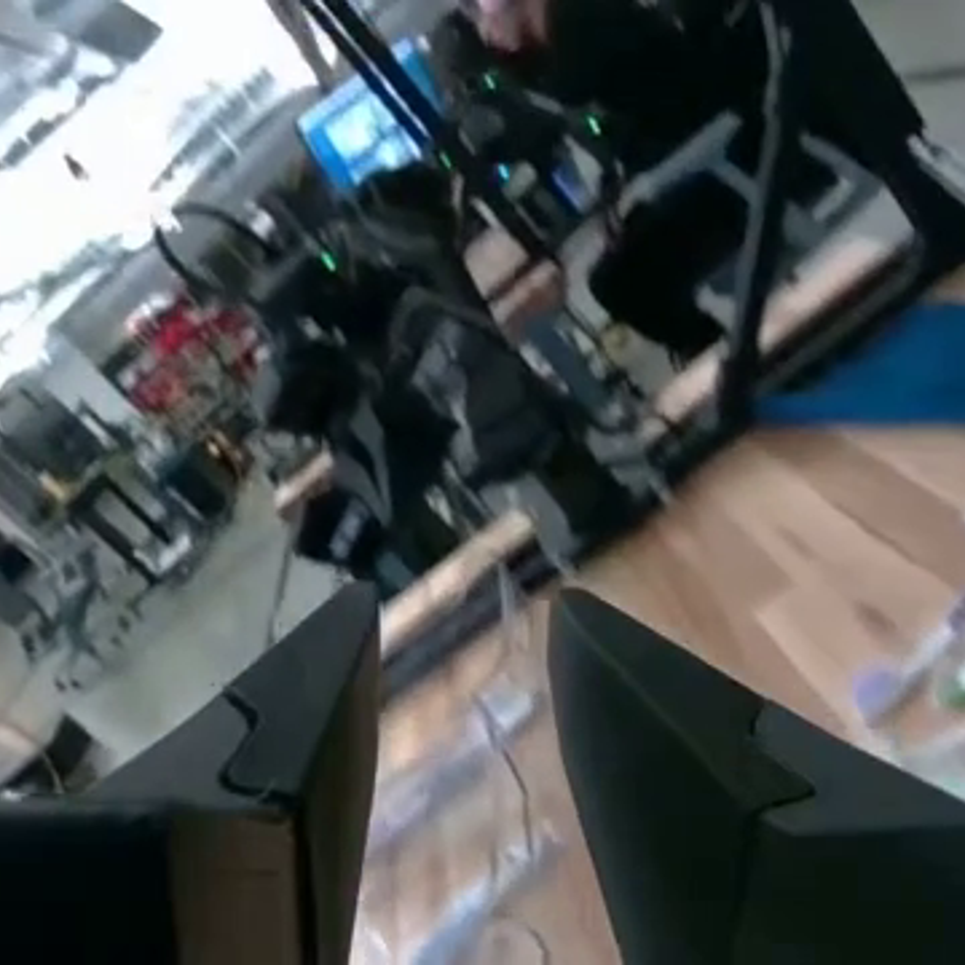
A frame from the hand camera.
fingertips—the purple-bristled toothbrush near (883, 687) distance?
43.6 cm.
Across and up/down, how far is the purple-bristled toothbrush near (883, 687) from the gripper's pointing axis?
24.9 cm right, then 19.9 cm down.
